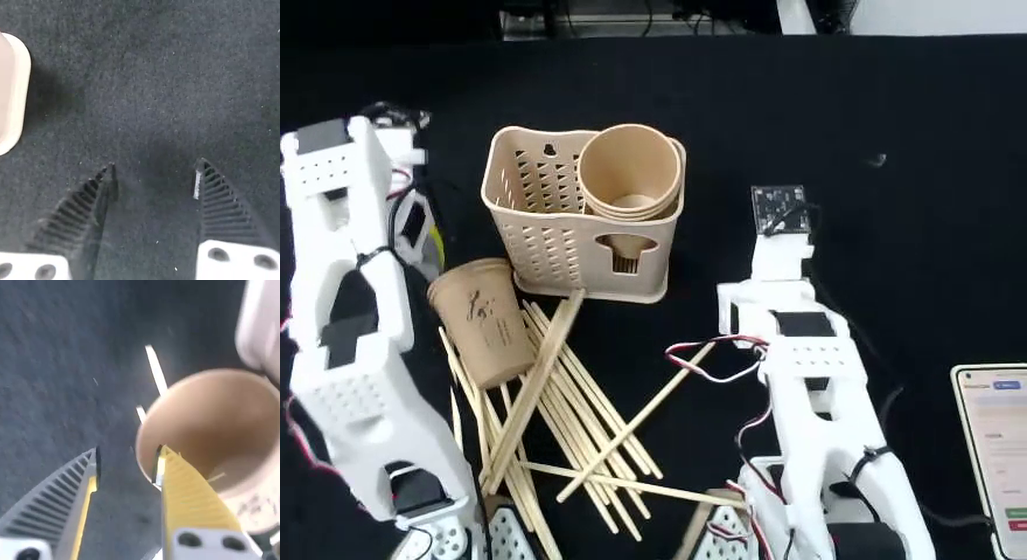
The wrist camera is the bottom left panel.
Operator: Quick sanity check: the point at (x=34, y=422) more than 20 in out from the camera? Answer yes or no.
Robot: no
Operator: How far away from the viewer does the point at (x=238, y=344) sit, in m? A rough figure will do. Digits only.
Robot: 0.16
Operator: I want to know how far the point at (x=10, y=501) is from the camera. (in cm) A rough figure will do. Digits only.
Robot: 21
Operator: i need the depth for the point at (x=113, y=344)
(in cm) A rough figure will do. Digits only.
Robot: 15
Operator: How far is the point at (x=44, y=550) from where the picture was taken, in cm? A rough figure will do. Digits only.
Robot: 7
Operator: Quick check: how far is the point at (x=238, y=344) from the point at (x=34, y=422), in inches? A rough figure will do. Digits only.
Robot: 5
